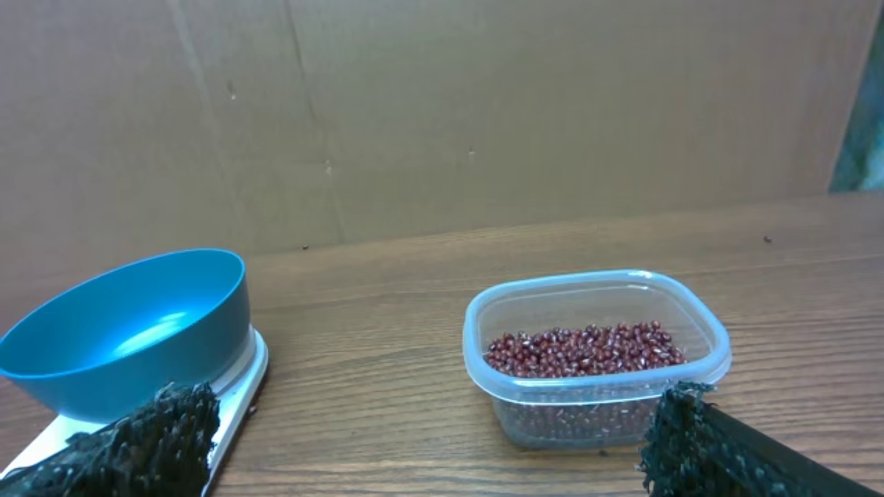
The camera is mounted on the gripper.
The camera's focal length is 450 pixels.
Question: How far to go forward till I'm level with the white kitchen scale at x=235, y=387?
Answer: 20.6 centimeters from the fingertips.

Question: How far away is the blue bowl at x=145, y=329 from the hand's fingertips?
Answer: 41.4 centimeters in a straight line.

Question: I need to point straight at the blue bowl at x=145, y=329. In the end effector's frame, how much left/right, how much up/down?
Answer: Aligning the claw with the blue bowl at x=145, y=329 in the gripper's frame takes 27.0 centimeters to the left and 16.8 centimeters down.

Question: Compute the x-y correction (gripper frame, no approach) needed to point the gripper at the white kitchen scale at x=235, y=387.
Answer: The in-plane displacement from the gripper axis to the white kitchen scale at x=235, y=387 amounts to 16.4 centimeters to the left and 18.1 centimeters down.

